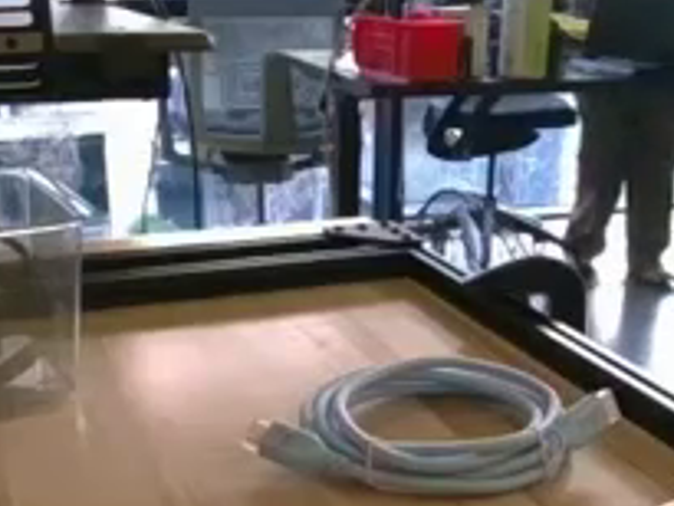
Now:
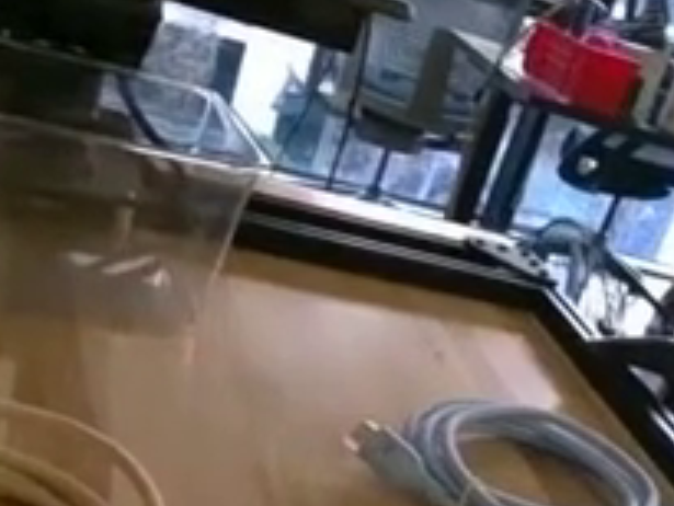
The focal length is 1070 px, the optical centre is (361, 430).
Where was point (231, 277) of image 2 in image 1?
[104, 336]
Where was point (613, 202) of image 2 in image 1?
[489, 162]
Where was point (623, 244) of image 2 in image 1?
[521, 201]
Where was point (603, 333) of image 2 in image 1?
[476, 271]
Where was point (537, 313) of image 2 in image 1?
[412, 275]
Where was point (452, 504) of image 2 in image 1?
[360, 469]
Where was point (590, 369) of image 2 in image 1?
[473, 309]
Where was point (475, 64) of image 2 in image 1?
[311, 75]
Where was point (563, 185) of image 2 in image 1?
[438, 162]
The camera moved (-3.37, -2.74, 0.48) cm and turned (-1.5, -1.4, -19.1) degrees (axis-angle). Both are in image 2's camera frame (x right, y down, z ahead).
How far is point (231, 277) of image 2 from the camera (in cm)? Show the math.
Same point in image 1: (104, 336)
Lens distortion: small
With the camera's turn undone = (104, 336) rotated by (1.5, 1.4, 19.1) degrees = (179, 234)
Disparity in x = 179 - 231 = -52 px
Pixels from centre = 179 - 361 = -182 px
Depth = (focal length * move right - pixels from centre * move ahead) / disparity = (1070 * (-3.37) - (-182) * 0.48) / (-52) = (-3605.9 - (-87.36)) / (-52) = -3518.54 / (-52) = 67.7 cm
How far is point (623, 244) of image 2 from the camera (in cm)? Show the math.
Same point in image 1: (521, 201)
Lens distortion: small
With the camera's turn undone = (521, 201) rotated by (1.5, 1.4, 19.1) degrees = (620, 241)
Disparity in x = 620 - 623 = -3 px, too small to triangulate
Depth by eye ≈ 366.1 cm
